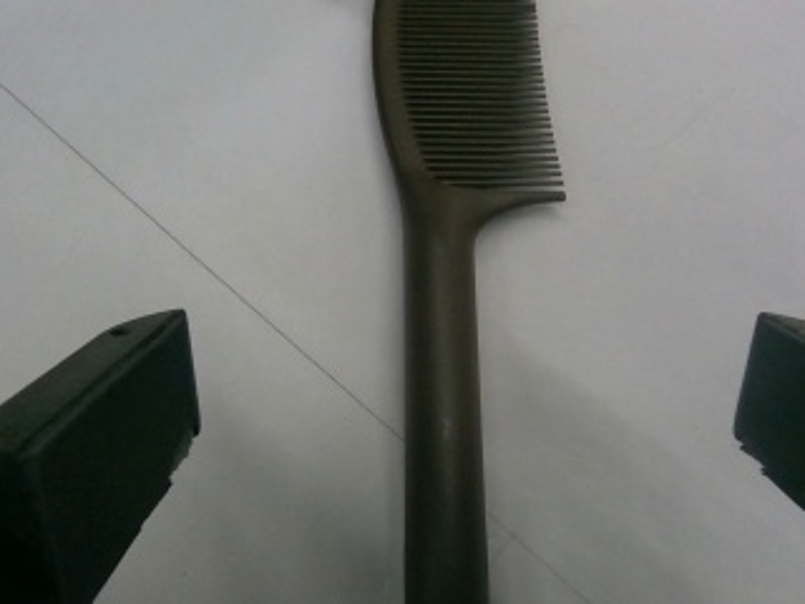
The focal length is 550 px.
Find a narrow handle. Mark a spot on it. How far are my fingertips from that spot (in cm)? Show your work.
Where the fingertips would meet: pixel (457, 333), depth ≈ 11.2 cm
Narrow handle: pixel (446, 564), depth ≈ 12.1 cm
Ahead = object depth - fingertip depth = 12.1 - 11.2 = 0.9 cm
Right of the fingertips ≈ -0.2 cm
Down from the fingertips ≈ 5.2 cm
Total distance = sqrt(ahead^2 + right^2 + down^2) = sqrt(0.9^2 + (-0.2)^2 + 5.2^2) = 5.3 cm
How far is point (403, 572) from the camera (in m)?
0.136
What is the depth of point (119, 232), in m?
0.161
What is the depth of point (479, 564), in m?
0.124
